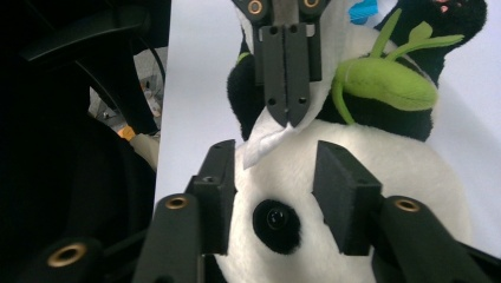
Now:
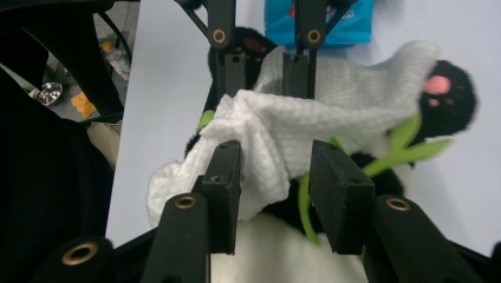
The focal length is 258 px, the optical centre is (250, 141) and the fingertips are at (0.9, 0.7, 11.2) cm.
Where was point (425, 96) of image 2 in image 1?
[435, 5]
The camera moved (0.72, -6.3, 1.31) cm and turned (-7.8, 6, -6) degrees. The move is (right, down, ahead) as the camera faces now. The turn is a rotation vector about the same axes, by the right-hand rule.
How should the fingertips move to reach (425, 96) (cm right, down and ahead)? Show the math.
Match in image 1: (435, 5)
Lens distortion: small
Without the rotation = (435, 5) rotated by (7.8, -6, 6) degrees = (424, -12)
Shift in y = -12 - 96 = -108 px
Pixels from centre = -12 - 141 = -153 px
Depth = (focal length * move down - pixels from centre * move ahead) / shift = (258 * (-6.3) - (-153) * 1.31) / (-108) = (-1625.4 - (-200.43)) / (-108) = -1424.97 / (-108) = 13.2 cm
Right of the camera = (x - centre x) * depth / focal length = (425 - 250) * 13.2 / 258 = 9.0 cm
Down from the camera = (y - centre y) * depth / focal length = (96 - 141) * 13.2 / 258 = -2.3 cm
From the fingertips = (right, down, depth) - fingertips = (9.0, -2.3, 13.2) - (0.9, 0.7, 11.2) = (8.1, -3.0, 2.0) cm
Would closing now pinch that exact spot? no
